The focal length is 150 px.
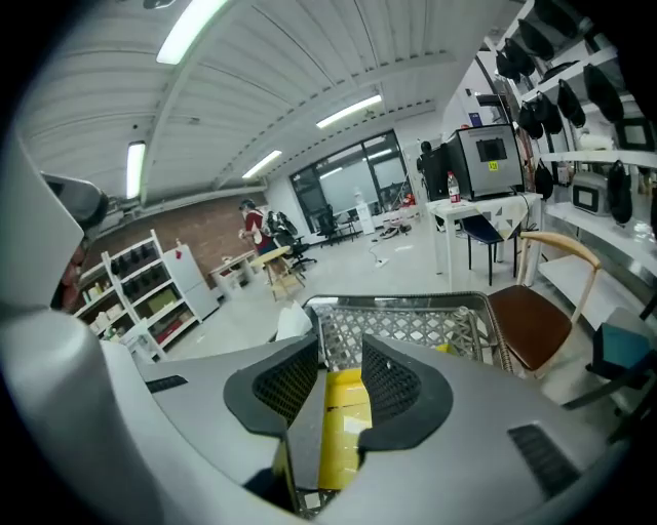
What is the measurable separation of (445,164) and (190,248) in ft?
15.274

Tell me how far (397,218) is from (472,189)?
121.40 inches

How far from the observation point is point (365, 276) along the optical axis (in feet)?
6.706

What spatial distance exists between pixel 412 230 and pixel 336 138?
3.210 metres

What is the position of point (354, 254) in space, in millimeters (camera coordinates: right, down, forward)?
(381, -121, 2967)

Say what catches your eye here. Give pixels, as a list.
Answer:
- maroon seat [529,318]

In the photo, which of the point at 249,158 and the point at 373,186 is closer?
the point at 249,158

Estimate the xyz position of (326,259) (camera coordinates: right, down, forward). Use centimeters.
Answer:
(-17.0, -2.4, 327.9)

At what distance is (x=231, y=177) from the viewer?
11.025 feet

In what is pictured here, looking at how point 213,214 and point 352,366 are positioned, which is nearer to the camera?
point 352,366

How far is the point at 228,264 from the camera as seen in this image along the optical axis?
10.500 feet

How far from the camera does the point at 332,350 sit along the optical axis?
1.206ft

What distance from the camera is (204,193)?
2890 mm

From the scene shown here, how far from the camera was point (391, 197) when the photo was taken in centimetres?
395.7

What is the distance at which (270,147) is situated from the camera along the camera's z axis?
9.568ft

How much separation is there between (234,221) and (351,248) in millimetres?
3313

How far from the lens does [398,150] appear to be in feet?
11.042

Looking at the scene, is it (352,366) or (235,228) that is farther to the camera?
(235,228)
